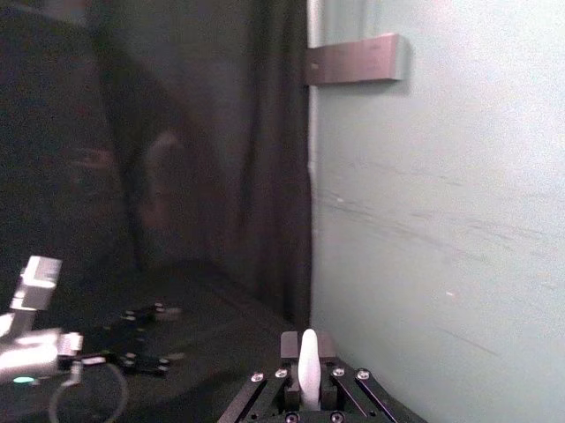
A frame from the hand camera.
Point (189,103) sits 34 in from the camera.
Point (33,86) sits 27 in from the camera.
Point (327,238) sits 40 in from the camera.
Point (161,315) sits 20 in from the camera.
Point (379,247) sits 34 in from the camera.
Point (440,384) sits 31 in from the camera.
